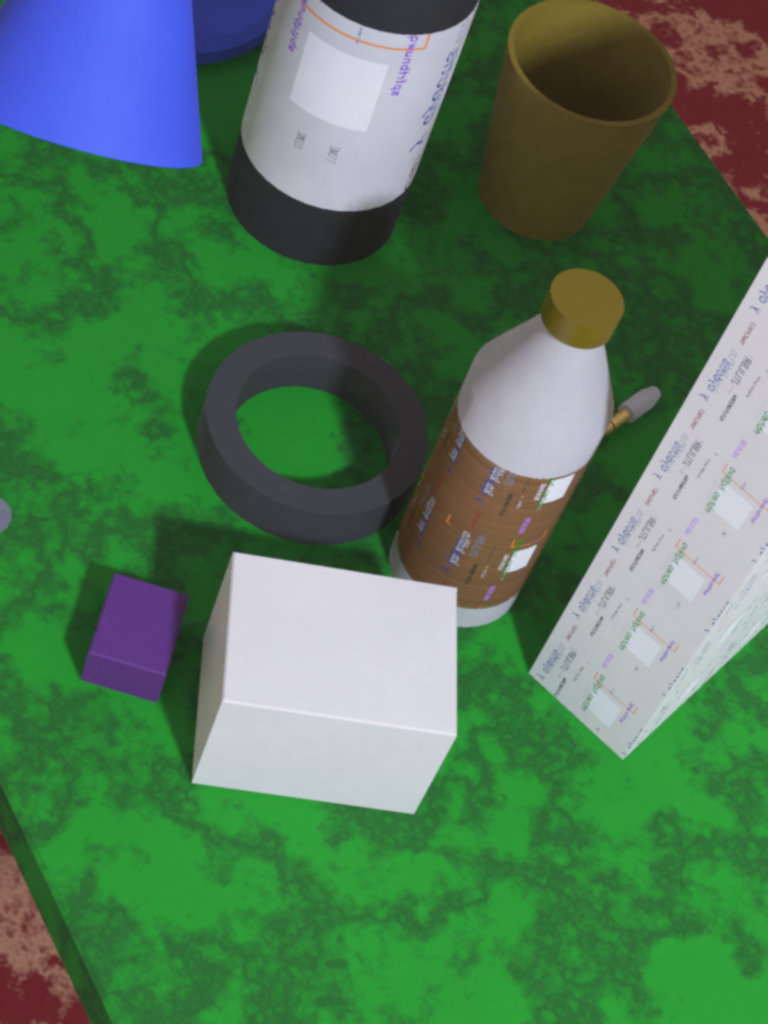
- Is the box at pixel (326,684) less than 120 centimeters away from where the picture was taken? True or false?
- True.
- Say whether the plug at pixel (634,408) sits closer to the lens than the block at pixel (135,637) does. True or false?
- False.
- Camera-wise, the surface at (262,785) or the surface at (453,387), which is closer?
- The surface at (262,785) is nearer the lens.
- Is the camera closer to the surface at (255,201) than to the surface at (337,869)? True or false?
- False.
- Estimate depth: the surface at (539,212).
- The surface at (539,212) sits about 114.8 centimeters away.
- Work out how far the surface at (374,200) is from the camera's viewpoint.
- Somewhere near 109.1 centimeters.
